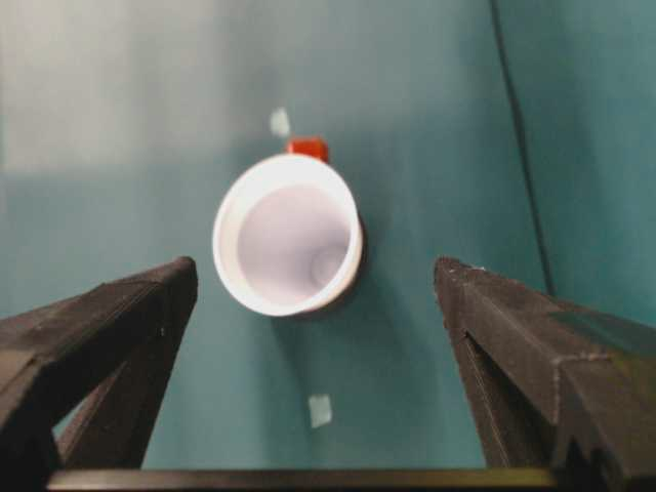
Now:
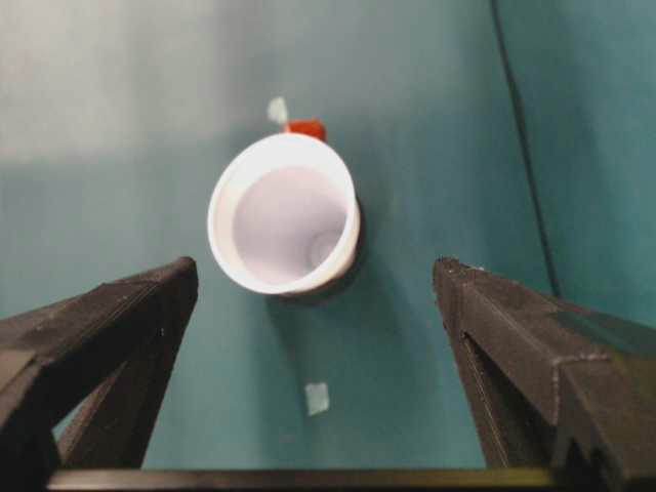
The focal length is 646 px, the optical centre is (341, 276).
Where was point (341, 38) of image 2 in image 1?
[343, 49]
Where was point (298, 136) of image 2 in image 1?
[301, 158]
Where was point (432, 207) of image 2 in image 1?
[433, 221]
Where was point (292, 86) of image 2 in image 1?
[294, 98]
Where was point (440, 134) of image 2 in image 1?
[441, 147]
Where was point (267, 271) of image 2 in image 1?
[271, 289]
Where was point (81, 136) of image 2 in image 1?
[83, 148]
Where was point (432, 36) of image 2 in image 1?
[433, 47]
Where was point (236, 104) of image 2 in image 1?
[238, 116]
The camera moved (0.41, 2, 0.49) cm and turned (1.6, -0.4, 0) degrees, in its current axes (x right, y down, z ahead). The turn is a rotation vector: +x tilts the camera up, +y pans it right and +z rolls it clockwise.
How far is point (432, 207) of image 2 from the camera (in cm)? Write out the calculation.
In image 1: (433, 221)
Lens distortion: small
Without the rotation = (433, 221) rotated by (-1.6, 0.4, 0) degrees = (437, 239)
Shift in y = 239 − 207 = 32 px
Pixels from centre = 239 − 276 = -37 px
Depth = (focal length × move down − pixels from centre × move ahead) ÷ shift = (646 × 2 − (-37) × 0.49) ÷ 32 = (1292 − (-18.13)) ÷ 32 = 1310.13 ÷ 32 = 40.9 cm
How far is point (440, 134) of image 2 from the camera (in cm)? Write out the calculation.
In image 1: (441, 147)
Lens distortion: small
Without the rotation = (441, 147) rotated by (-1.6, 0.4, 0) degrees = (445, 166)
Shift in y = 166 − 134 = 32 px
Pixels from centre = 166 − 276 = -110 px
Depth = (focal length × move down − pixels from centre × move ahead) ÷ shift = (646 × 2 − (-110) × 0.49) ÷ 32 = (1292 − (-53.9)) ÷ 32 = 1345.9 ÷ 32 = 42.1 cm
